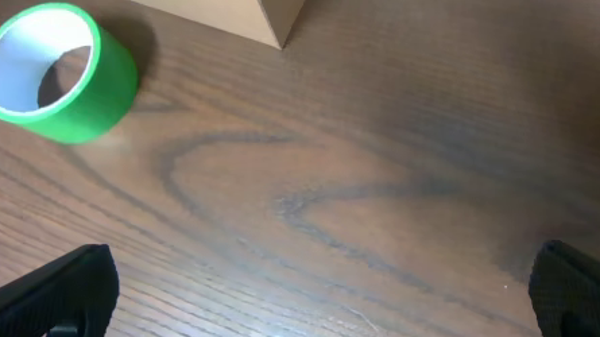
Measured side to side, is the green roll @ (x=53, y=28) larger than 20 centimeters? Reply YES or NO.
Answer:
NO
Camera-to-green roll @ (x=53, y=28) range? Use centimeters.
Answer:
about 31.6 centimeters
